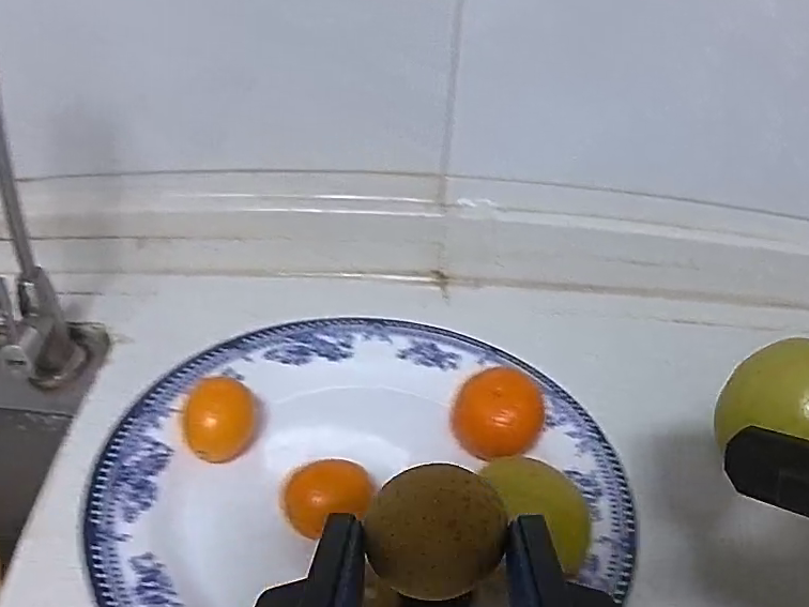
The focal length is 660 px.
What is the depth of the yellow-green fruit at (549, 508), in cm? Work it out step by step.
Physical span ≈ 4.5 cm
Opposite edges: (500, 458), (590, 549)
Span in pixels = sqrt((590 - 500)^2 + (549 - 458)^2) = 128 px
Depth = focal length * physical span / span in pixels = 660 * 4.5 / 128 = 23.2 cm
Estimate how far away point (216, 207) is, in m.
0.37
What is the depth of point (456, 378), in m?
0.32
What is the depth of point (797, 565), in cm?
25.0
